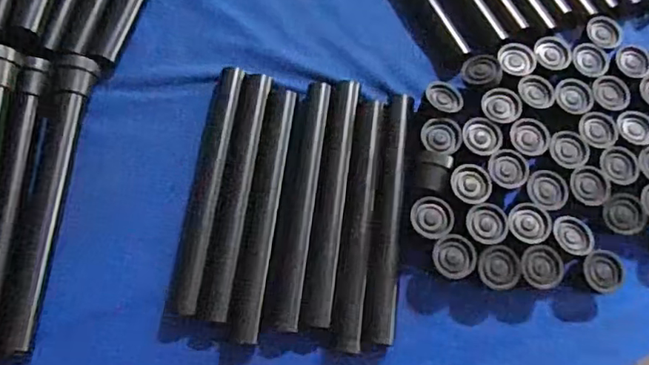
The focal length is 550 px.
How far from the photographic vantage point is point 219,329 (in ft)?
1.394

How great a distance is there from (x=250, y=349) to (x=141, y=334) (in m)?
0.085

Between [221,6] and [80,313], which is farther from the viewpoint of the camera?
[221,6]

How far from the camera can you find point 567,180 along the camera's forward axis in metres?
0.472

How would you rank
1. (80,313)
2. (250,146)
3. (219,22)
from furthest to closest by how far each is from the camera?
(219,22) > (250,146) > (80,313)

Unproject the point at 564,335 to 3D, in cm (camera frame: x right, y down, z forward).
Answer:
(20.0, 12.7, 45.5)

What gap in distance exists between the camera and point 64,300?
427 millimetres

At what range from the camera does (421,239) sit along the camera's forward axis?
456 mm

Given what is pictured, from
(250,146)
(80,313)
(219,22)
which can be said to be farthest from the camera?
(219,22)

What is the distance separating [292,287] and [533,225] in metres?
0.206

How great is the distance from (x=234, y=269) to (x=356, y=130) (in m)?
0.162

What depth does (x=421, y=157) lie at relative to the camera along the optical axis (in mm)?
477

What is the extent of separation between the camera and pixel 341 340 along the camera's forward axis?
43.0cm

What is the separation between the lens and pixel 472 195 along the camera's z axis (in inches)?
18.21

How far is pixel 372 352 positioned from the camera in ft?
1.416

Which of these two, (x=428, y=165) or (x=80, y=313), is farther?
(x=428, y=165)

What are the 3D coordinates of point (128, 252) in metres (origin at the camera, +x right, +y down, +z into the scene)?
(-0.160, 0.057, 0.446)

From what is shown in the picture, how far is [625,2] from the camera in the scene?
552 mm

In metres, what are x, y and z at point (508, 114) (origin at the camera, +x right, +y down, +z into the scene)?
(0.163, -0.060, 0.485)

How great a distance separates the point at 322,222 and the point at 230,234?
0.076m

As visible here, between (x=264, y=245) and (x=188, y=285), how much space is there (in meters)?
0.067

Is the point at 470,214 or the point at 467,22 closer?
the point at 470,214

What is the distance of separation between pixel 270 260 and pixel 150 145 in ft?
0.483
